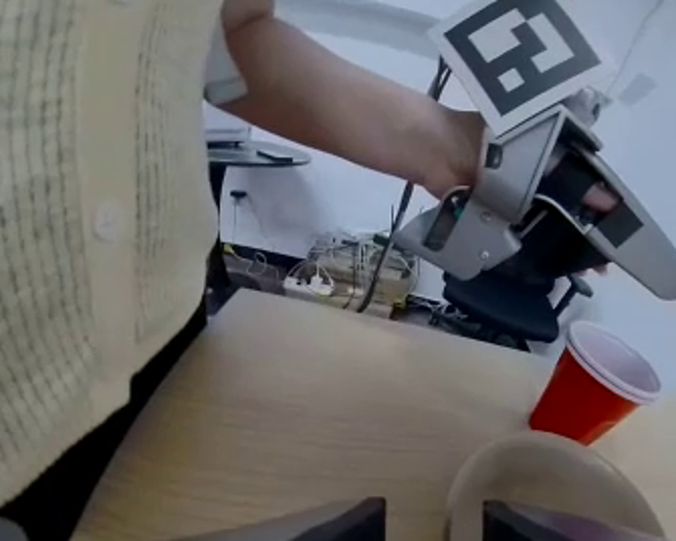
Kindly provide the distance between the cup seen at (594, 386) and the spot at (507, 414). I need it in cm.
Just about 8.0 cm.
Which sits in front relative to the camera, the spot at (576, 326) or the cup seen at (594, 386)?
Closer: the cup seen at (594, 386)
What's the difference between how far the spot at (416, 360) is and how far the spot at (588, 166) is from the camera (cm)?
It's 11.7 cm farther away.
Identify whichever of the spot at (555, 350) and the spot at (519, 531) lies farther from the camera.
My answer is the spot at (555, 350).
